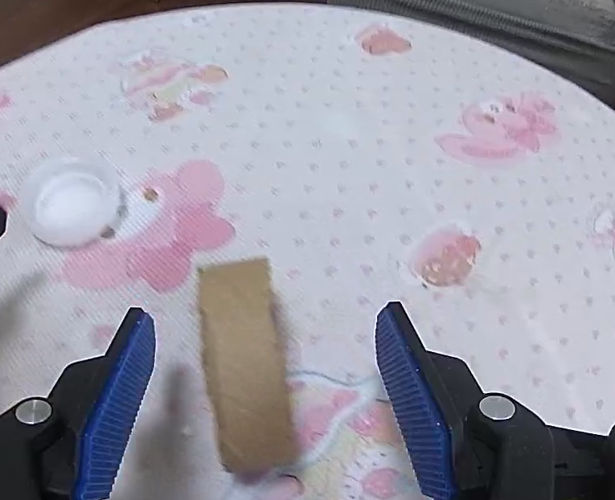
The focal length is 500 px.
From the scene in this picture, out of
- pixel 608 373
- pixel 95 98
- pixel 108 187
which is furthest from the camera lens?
pixel 95 98

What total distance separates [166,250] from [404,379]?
105mm

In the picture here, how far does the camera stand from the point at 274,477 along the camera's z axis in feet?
0.42

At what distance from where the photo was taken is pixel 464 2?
0.81 meters

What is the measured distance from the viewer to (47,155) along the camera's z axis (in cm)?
19.1

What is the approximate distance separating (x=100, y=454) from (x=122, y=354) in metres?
0.03

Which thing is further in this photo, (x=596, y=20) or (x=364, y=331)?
(x=596, y=20)

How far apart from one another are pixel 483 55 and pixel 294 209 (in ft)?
0.54

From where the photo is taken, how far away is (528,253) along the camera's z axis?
182 millimetres

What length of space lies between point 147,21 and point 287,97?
4.41 inches

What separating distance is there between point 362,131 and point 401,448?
13.6 centimetres

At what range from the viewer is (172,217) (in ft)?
0.59

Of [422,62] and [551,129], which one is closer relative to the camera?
[551,129]

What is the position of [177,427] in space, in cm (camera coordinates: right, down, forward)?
(-3.7, 5.3, 13.5)

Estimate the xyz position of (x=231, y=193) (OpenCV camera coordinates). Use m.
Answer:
(-0.029, -0.022, 0.188)

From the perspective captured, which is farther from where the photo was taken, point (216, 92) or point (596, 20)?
point (596, 20)

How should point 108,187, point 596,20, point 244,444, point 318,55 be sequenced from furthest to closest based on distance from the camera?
point 596,20, point 318,55, point 108,187, point 244,444

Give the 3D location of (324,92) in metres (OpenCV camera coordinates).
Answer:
(0.009, -0.075, 0.229)

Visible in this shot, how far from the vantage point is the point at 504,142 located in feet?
0.72

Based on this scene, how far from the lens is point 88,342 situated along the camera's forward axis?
0.15 meters

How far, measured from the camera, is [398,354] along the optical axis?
101 mm

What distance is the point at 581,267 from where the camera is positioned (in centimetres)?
17.9

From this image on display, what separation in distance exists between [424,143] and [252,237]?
0.300ft
